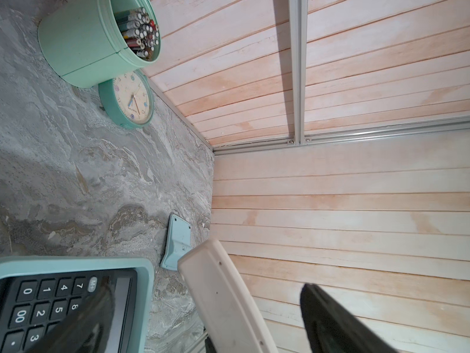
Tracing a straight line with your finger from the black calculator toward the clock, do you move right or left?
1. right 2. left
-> 1
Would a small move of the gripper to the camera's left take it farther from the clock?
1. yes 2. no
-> 2
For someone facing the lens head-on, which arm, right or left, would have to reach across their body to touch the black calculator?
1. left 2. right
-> 1
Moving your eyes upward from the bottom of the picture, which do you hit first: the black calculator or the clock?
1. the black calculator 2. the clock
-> 1
